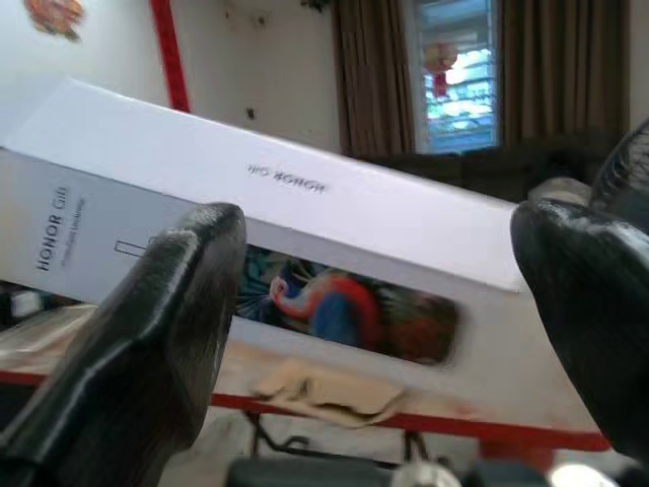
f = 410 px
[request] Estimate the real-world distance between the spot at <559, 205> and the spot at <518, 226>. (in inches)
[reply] about 0.5 in
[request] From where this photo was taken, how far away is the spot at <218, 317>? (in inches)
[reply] about 3.1 in
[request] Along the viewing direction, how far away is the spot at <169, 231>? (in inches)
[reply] about 3.0 in
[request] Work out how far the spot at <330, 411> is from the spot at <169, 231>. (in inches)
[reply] about 13.8 in
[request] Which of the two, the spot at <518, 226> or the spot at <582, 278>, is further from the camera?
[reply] the spot at <518, 226>
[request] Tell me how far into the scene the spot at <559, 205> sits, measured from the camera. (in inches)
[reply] about 3.3 in
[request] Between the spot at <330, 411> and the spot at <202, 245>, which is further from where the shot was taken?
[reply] the spot at <330, 411>
